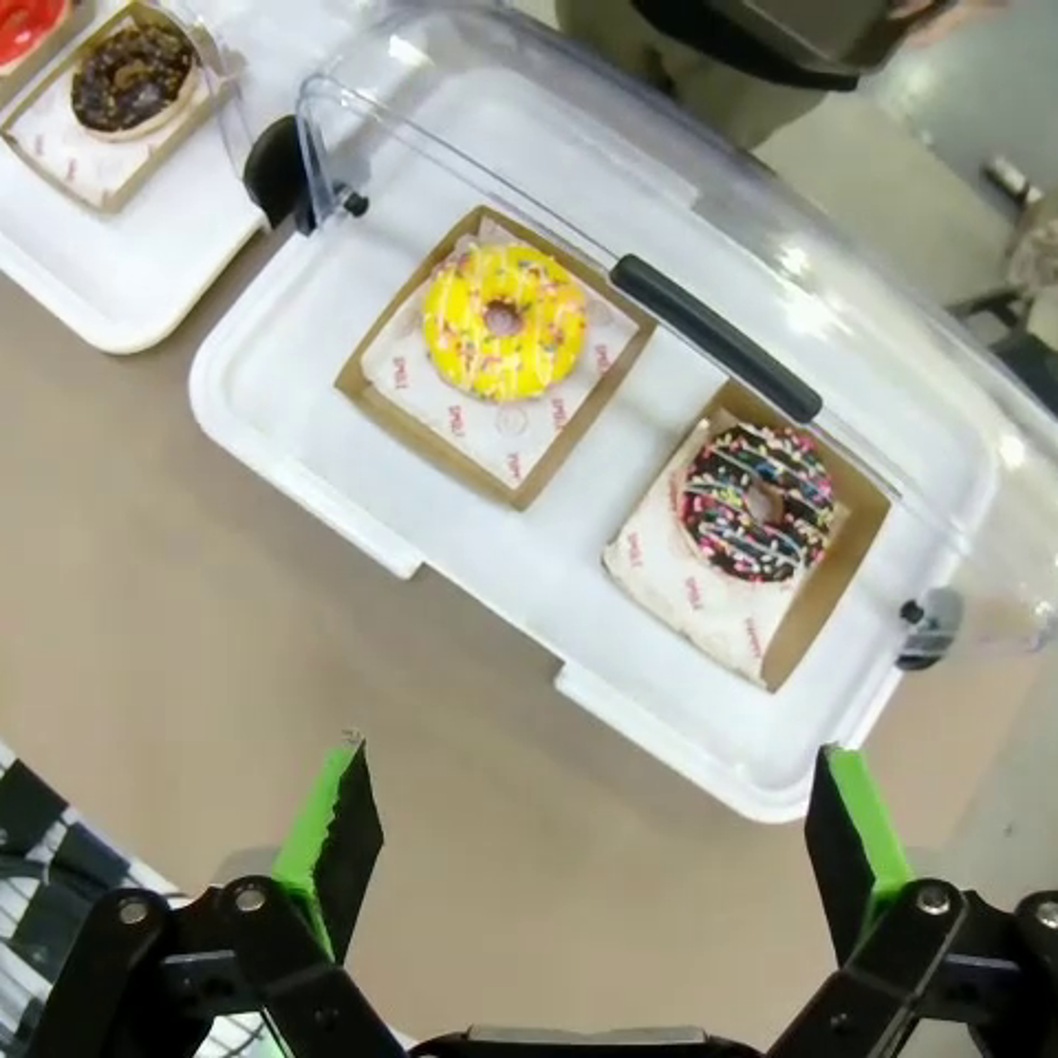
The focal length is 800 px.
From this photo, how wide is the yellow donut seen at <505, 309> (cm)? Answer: That'd be about 9.1 cm.
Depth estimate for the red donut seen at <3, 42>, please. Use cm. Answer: It's about 40.1 cm away.
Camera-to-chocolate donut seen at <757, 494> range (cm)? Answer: Somewhere near 45.9 cm.
